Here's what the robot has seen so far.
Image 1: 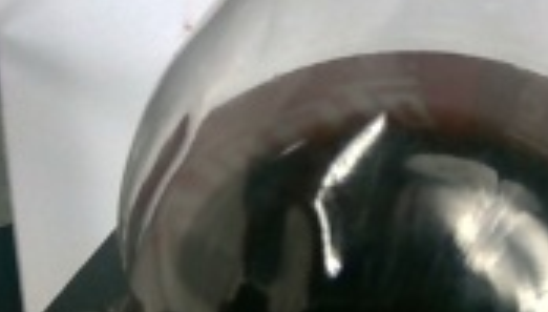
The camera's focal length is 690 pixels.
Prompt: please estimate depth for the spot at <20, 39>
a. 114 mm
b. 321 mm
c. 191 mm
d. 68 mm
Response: b

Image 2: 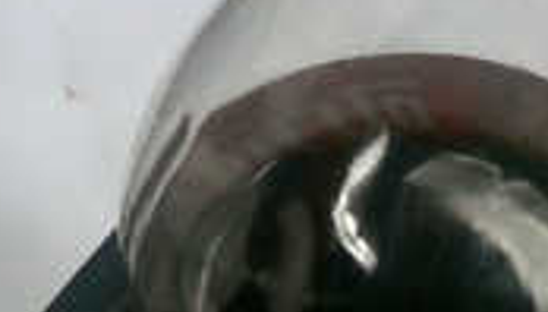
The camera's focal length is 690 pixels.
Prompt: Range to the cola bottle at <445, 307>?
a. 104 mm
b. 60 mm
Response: b

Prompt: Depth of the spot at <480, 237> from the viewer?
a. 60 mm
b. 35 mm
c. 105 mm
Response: a

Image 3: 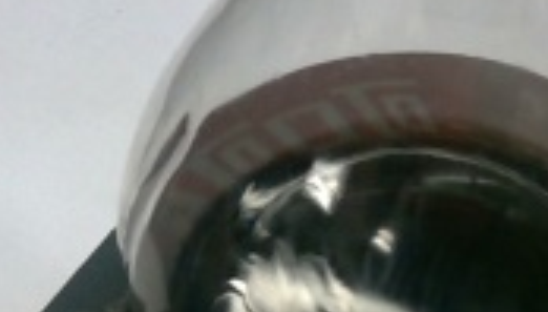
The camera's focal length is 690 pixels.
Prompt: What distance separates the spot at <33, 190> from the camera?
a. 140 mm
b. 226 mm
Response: b

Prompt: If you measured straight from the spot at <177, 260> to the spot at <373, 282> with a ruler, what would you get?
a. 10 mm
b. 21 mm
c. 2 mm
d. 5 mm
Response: b

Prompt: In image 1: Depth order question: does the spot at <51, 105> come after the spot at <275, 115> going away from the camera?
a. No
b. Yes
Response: b

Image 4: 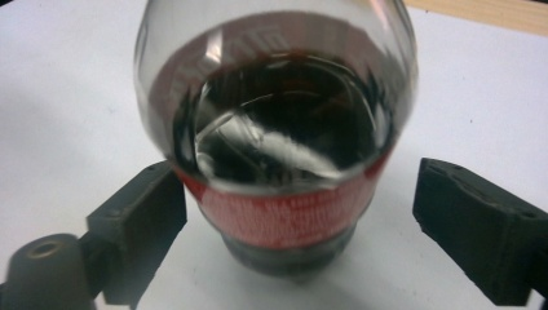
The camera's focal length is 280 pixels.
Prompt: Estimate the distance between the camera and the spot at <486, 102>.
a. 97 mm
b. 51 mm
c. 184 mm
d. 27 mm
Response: c

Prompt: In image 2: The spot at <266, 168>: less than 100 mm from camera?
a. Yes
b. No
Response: a

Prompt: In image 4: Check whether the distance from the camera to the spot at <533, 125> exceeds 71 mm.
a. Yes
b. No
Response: a

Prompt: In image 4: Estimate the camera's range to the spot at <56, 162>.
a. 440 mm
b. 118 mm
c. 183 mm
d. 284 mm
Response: c

